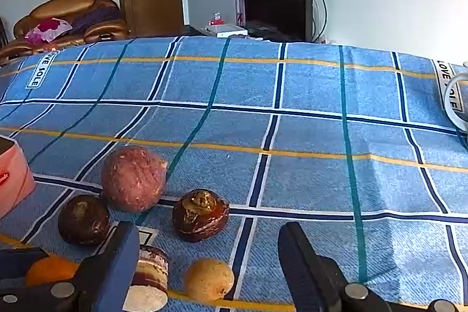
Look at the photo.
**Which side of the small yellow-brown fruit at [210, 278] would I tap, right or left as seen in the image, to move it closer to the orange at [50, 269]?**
right

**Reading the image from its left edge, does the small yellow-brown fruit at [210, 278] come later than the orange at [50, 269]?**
yes

